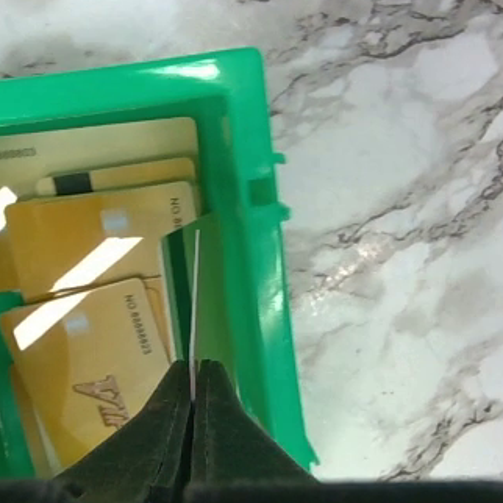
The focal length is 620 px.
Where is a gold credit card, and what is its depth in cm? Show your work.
Pixel: (92, 238)
Edges: (11, 254), (195, 218)
Size in the image = sqrt((195 - 11)^2 + (254 - 218)^2) = 187 px
Physical size ≈ 6.4 cm
Depth = focal length * physical size / size in the image = 620 * 6.4 / 187 = 21.2 cm
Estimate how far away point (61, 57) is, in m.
0.216
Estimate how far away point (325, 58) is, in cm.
22.5
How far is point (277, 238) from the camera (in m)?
0.159
